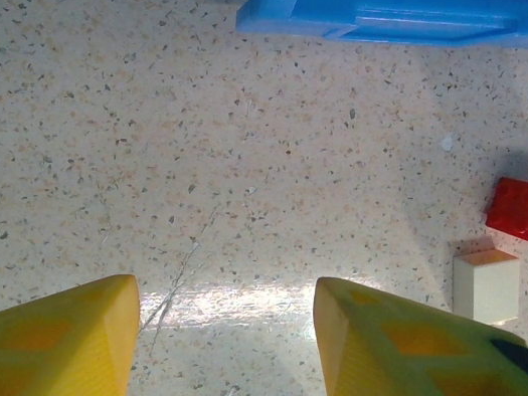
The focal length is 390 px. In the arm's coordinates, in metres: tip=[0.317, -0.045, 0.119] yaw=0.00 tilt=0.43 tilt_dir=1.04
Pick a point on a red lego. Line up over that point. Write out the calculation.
Red lego: at (516, 207)
Where the gripper would land: (178, 201)
Error right in the picture ≈ 0.189 m
Error up in the picture ≈ -0.008 m
Picture right, in the arm's axes = (cos(yaw), sin(yaw)) = (cos(0.00), sin(0.00)) = (1.000, 0.000)
Picture up, in the arm's axes = (-sin(yaw), cos(yaw)) = (0.000, 1.000)
Move = error right × picture right + error up × picture up = 0.189 × (1.000, 0.000) + (-0.008) × (0.000, 1.000) = (0.189, -0.008) m
Target = tip + move = (0.317, -0.045) + (0.189, -0.008) = (0.506, -0.053) m
Length of the move = √(0.189² + (-0.008)²) = 0.189 m
Lined up before moving (within 0.02 m)? 0.189 ≥ 0.02, so no
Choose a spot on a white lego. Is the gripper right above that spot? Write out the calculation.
White lego: at (485, 275)
Where the gripper would land: (178, 201)
Error right in the picture ≈ 0.174 m
Error up in the picture ≈ -0.048 m
Picture right, in the arm's axes = (cos(yaw), sin(yaw)) = (cos(0.00), sin(0.00)) = (1.000, 0.000)
Picture up, in the arm's axes = (-sin(yaw), cos(yaw)) = (0.000, 1.000)
Move = error right × picture right + error up × picture up = 0.174 × (1.000, 0.000) + (-0.048) × (0.000, 1.000) = (0.174, -0.048) m
Target = tip + move = (0.317, -0.045) + (0.174, -0.048) = (0.491, -0.093) m
Length of the move = √(0.174² + (-0.048)²) = 0.180 m
Lined up (within 0.02 m)? 0.180 ≥ 0.02, so no
